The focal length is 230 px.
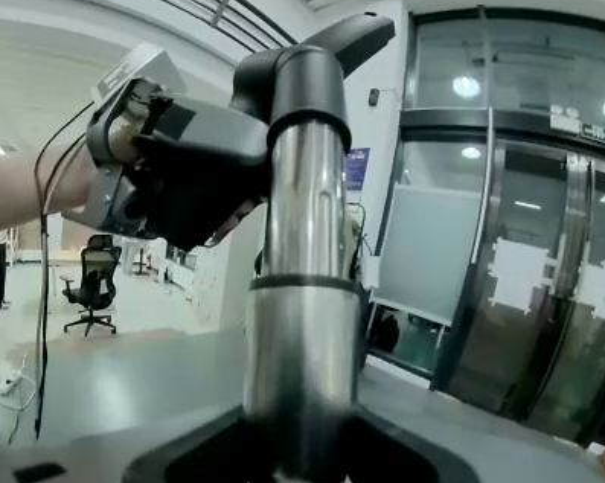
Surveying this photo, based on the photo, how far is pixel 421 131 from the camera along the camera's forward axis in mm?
2363

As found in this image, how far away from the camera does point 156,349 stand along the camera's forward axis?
1697 millimetres

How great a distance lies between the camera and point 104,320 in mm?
2301

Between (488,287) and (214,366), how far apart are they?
2550mm

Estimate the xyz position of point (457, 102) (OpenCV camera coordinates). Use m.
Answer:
(1.660, -1.582, 2.147)

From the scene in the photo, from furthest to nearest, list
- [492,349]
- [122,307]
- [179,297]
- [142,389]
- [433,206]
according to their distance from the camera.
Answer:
[179,297]
[122,307]
[433,206]
[492,349]
[142,389]

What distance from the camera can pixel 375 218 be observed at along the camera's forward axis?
2347 mm

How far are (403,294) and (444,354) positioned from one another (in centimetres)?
73.1

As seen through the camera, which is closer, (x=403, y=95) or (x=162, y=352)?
(x=162, y=352)

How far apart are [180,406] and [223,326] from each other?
1.81 metres

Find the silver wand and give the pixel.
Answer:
(304, 317)

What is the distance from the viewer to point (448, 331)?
189.1 centimetres

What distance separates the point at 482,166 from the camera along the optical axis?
1.96m

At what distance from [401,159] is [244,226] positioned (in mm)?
2063

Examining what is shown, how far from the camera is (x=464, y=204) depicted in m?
2.03

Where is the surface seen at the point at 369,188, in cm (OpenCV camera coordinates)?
(67.0, -54.9, 231.3)

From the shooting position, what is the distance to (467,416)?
1375mm

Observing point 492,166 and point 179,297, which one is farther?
point 179,297
